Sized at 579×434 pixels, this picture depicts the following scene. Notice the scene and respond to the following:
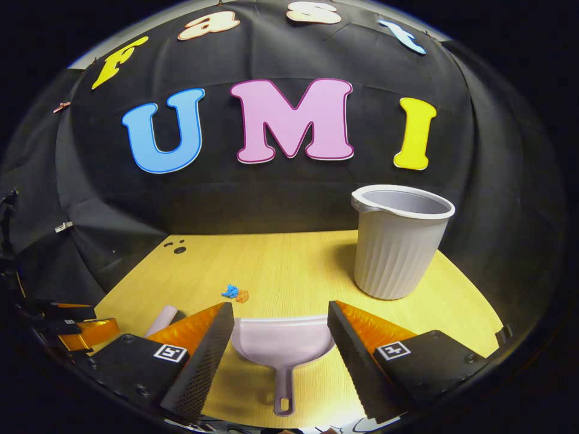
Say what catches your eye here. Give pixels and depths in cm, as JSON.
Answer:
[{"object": "grey ribbed garbage bin", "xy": [397, 241], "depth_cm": 30.4}, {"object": "dustpan", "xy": [281, 345], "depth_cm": 28.0}]

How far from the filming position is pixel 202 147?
1.786 feet

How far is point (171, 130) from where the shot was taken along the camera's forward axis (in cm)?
49.3

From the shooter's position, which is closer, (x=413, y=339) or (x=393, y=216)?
(x=413, y=339)

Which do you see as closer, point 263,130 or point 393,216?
point 393,216

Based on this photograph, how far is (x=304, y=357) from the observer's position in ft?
0.820

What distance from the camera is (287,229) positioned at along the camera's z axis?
2.330 ft

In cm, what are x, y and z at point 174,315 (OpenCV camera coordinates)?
(-24.4, 23.9, 30.8)

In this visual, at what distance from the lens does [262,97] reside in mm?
470

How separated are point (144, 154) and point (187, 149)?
7.23 inches

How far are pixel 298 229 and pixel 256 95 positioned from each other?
544mm

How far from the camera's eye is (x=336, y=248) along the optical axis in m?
0.594

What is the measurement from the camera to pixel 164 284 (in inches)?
17.34

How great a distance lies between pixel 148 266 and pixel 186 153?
461 mm

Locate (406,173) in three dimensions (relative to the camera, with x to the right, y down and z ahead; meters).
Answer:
(0.425, -0.179, 0.596)

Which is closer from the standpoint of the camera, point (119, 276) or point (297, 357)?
point (297, 357)

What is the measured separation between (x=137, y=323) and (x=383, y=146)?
919 mm

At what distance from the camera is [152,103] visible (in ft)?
1.381
